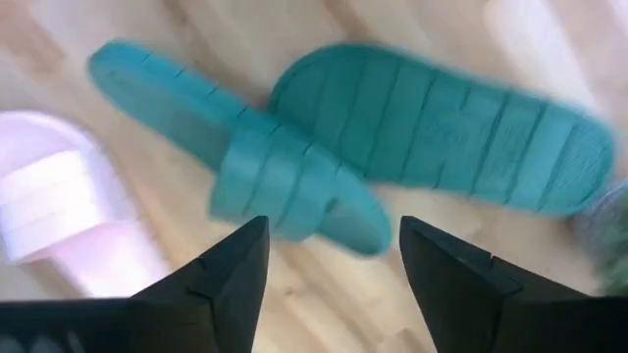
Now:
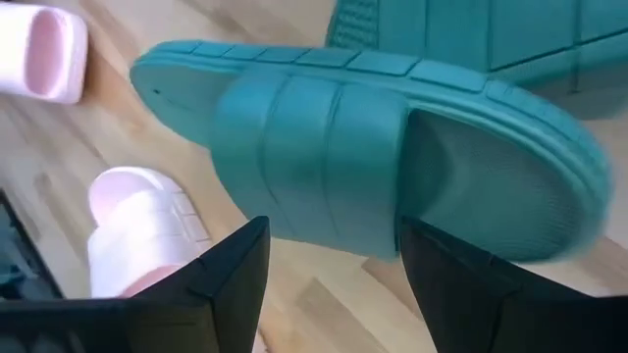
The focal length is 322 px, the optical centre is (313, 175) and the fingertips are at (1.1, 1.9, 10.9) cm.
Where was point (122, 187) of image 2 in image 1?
[31, 138]
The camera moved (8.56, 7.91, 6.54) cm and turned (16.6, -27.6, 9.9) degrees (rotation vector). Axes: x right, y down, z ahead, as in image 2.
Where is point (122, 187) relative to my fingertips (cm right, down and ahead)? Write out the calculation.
In image 1: (31, 138)
Lens distortion: small
Corrected for the turn = (31, 138) rotated by (-16.6, 27.6, -9.9) degrees = (237, 258)
Shift in x = 237 - 122 = 115 px
Pixels from centre = 237 - 313 = -76 px
Depth = (focal length * move right - pixels from centre * move ahead) / shift = (322 * 8.56 - (-76) * 6.54) / 115 = (2756.32 - (-497.04)) / 115 = 3253.36 / 115 = 28.3 cm
Right of the camera ~ -17.0 cm
Down from the camera ~ 1.1 cm
Offset = (right, down, depth) - fingertips = (-17.0, 1.1, 28.3) - (1.1, 1.9, 10.9) = (-18.1, -0.8, 17.4) cm
Would the fingertips close on that exact spot? no
